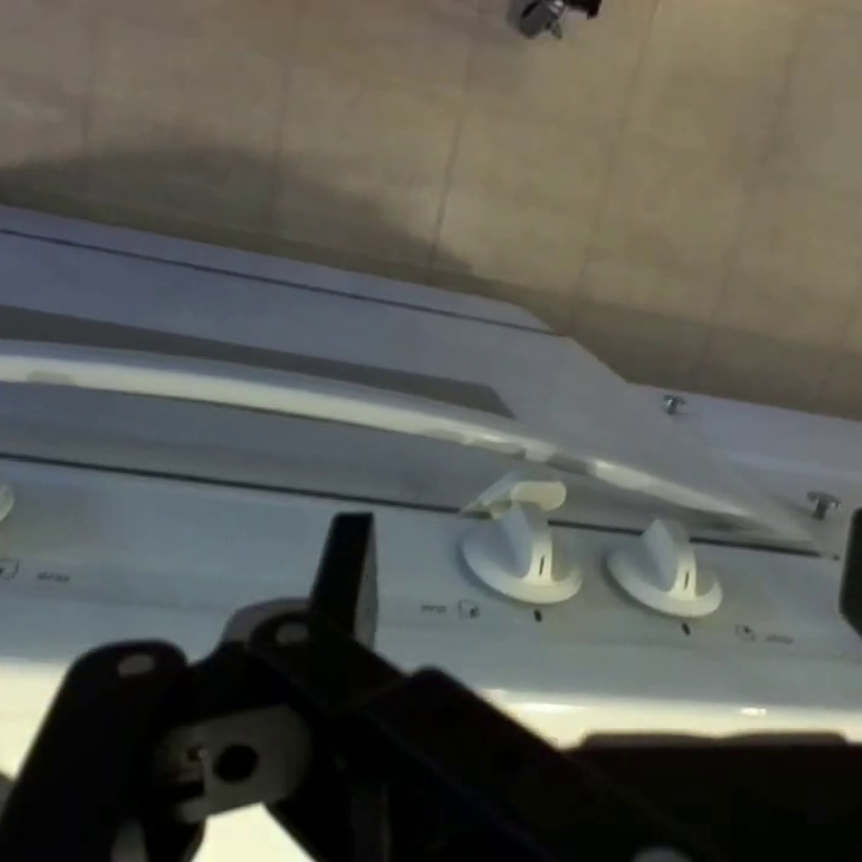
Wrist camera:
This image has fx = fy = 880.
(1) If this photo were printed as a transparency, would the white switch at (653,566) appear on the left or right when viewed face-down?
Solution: left
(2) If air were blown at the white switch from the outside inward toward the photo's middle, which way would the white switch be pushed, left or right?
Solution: left
